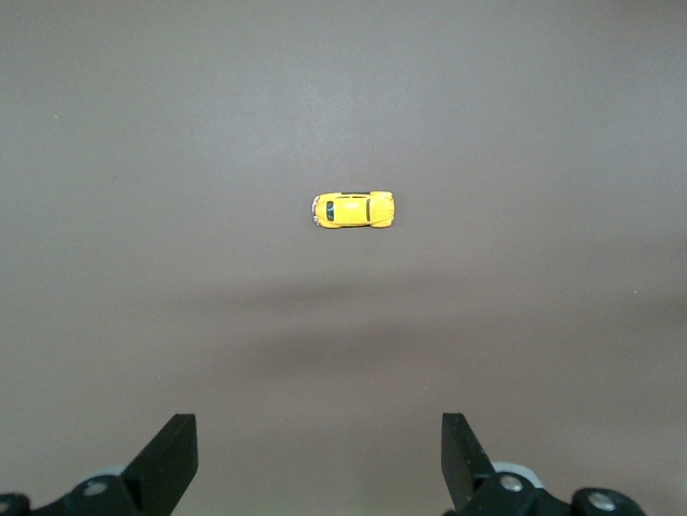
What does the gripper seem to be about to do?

It looks like it may be getting ready to pick up the toy car, though it isn't holding anything yet.

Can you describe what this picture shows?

A yellow toy car sits alone on a plain grey surface, with two black gripper fingers reaching in from the bottom edge.

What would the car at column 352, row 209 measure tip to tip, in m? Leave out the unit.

0.108

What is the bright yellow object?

It is a small toy car with a rounded body.

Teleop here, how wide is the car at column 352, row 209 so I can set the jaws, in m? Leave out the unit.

0.045

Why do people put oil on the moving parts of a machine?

Oil reduces friction, so the parts move smoothly and wear out more slowly.

